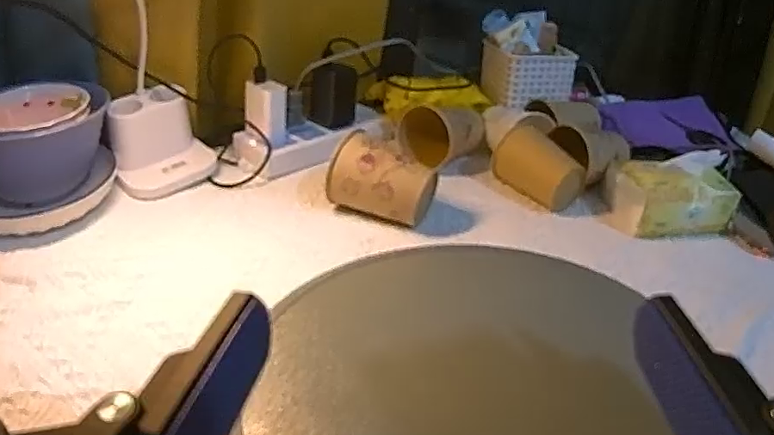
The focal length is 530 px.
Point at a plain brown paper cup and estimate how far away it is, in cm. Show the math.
Pixel: (529, 163)
Endpoints: (500, 142), (579, 194)
Size in the image = √((579 − 500)² + (194 − 142)²) = 95 px
Real size ≈ 9.6 cm
Depth = focal length × real size ÷ size in the image = 530 × 9.6 ÷ 95 = 53.6 cm
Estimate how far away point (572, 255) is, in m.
0.450
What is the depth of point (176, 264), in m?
0.365
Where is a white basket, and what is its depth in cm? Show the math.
Pixel: (510, 78)
Endpoints: (481, 72), (574, 79)
Size in the image = √((574 − 481)² + (79 − 72)²) = 93 px
Real size ≈ 12.2 cm
Depth = focal length × real size ÷ size in the image = 530 × 12.2 ÷ 93 = 69.5 cm
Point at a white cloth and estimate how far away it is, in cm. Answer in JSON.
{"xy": [22, 330], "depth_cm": 25.6}
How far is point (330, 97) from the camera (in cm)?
57.2
